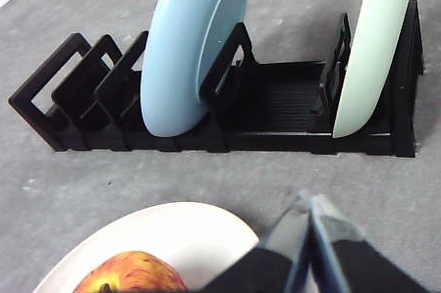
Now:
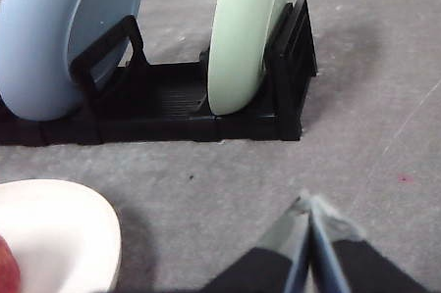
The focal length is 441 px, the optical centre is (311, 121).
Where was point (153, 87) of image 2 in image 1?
[263, 86]
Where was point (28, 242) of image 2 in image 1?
[186, 260]
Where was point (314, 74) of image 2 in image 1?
[422, 72]
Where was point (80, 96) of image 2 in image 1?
[206, 109]
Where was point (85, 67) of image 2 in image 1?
[211, 88]
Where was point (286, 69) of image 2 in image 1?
[406, 98]
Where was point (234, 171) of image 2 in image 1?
[355, 191]
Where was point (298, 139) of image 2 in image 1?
[413, 156]
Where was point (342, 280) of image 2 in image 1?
on the gripper
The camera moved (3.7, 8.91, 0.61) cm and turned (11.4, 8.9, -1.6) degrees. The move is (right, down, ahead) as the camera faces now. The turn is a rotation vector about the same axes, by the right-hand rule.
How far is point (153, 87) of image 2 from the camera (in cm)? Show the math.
Same point in image 1: (263, 86)
Lens distortion: small
With the camera's turn undone = (263, 86) rotated by (-11.4, -8.9, 1.6) degrees = (191, 172)
Shift in y = 172 - 87 = 85 px
Pixels from centre = 172 - 121 = 51 px
Depth = (focal length * move down - pixels from centre * move ahead) / shift = (441 * 8.91 - 51 * 0.61) / 85 = (3929.31 - 31.11) / 85 = 3898.2 / 85 = 45.9 cm
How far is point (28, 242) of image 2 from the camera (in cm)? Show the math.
Same point in image 1: (186, 260)
Lens distortion: small
With the camera's turn undone = (186, 260) rotated by (-11.4, -8.9, 1.6) degrees = (86, 372)
Shift in y = 372 - 242 = 130 px
Pixels from centre = 372 - 121 = 251 px
Depth = (focal length * move down - pixels from centre * move ahead) / shift = (441 * 8.91 - 251 * 0.61) / 130 = (3929.31 - 153.11) / 130 = 3776.2 / 130 = 29.0 cm
